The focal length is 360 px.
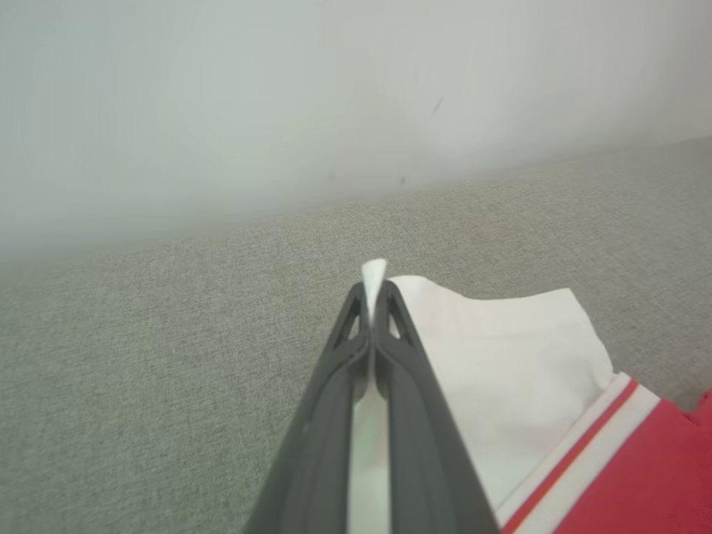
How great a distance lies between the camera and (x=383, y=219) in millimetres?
265

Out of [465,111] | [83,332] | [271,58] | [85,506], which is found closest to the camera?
[85,506]

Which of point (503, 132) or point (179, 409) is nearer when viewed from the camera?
point (179, 409)

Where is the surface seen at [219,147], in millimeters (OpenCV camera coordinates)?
(-128, -112, 346)

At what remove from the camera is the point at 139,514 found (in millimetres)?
123

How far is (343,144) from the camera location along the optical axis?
389 millimetres

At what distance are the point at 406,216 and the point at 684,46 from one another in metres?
0.501

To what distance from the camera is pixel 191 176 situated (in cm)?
35.6

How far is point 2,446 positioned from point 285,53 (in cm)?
31.7

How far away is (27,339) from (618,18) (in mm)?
592

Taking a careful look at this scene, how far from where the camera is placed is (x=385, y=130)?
1.289 feet

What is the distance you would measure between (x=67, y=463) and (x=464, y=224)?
25.8 cm

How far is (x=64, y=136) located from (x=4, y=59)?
6.1cm

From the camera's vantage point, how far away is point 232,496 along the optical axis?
0.130 m

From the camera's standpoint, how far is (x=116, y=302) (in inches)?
7.58

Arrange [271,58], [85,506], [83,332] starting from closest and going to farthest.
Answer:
1. [85,506]
2. [83,332]
3. [271,58]

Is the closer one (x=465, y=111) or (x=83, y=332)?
(x=83, y=332)

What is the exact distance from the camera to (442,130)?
1.377 feet

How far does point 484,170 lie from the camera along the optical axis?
1.585 ft

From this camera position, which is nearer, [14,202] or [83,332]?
[83,332]

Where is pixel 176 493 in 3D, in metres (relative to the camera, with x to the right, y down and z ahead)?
(-0.066, 0.084, 0.129)

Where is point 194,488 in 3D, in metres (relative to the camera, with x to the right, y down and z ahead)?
(-0.060, 0.083, 0.131)

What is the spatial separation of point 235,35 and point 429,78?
0.616 ft
